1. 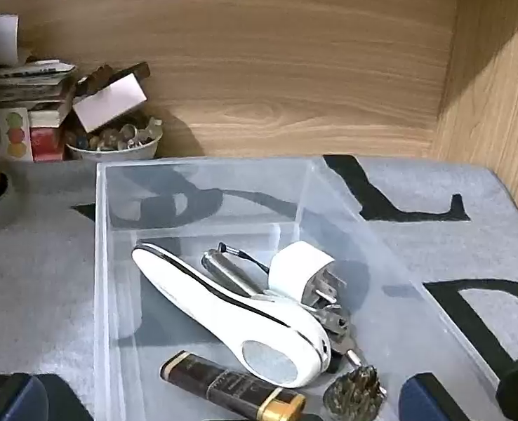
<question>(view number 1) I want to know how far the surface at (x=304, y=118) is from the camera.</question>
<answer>~22.4 inches</answer>
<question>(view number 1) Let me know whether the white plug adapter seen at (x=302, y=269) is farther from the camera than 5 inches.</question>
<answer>Yes</answer>
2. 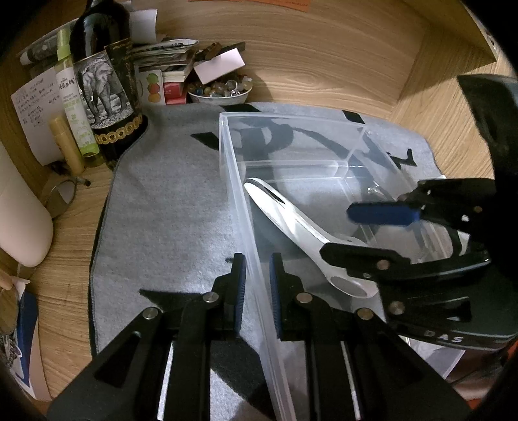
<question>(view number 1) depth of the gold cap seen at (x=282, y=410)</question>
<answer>~7.1 inches</answer>
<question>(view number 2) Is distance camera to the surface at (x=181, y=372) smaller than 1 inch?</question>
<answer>No</answer>
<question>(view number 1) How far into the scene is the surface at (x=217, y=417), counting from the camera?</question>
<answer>~8.1 inches</answer>
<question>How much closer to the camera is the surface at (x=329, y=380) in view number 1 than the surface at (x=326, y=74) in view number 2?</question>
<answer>3.8 inches</answer>
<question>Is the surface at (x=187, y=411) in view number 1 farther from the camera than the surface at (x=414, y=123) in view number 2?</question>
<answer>No</answer>
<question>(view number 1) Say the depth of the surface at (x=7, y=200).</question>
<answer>~13.2 inches</answer>
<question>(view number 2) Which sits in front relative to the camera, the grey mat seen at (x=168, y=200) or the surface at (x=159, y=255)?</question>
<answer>The surface at (x=159, y=255)</answer>
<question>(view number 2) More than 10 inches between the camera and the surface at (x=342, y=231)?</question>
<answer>No</answer>
